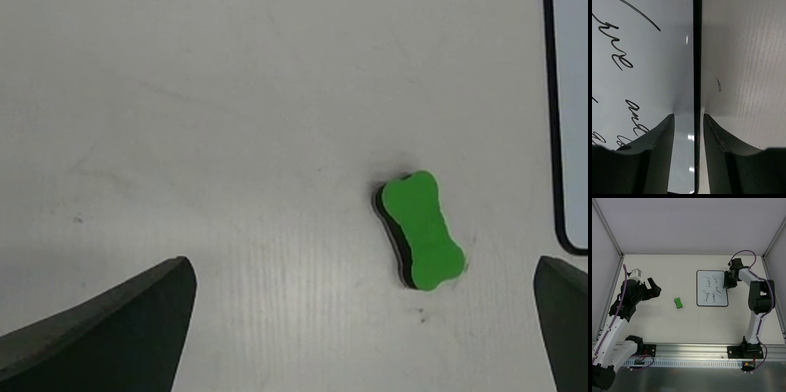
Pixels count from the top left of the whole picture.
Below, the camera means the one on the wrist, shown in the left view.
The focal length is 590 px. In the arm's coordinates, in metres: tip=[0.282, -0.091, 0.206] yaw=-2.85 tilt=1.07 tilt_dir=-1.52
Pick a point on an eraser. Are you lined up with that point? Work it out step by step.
Eraser: pixel (421, 229)
Where the gripper would land if lowered straight down: (228, 278)
Error right in the picture ≈ 0.116 m
Error up in the picture ≈ 0.030 m
Picture right, in the arm's axes = (cos(yaw), sin(yaw)) = (cos(-2.85), sin(-2.85)) = (-0.958, -0.287)
Picture up, in the arm's axes = (-sin(yaw), cos(yaw)) = (0.287, -0.958)
Move = error right × picture right + error up × picture up = 0.116 × (-0.958, -0.287) + 0.030 × (0.287, -0.958) = (-0.103, -0.062) m
Goal = tip + move = (0.282, -0.091) + (-0.103, -0.062) = (0.179, -0.153) m
Distance to move = √((-0.103)² + (-0.062)²) = 0.120 m
Lined up (within 0.02 m)? 0.120 ≥ 0.02, so no
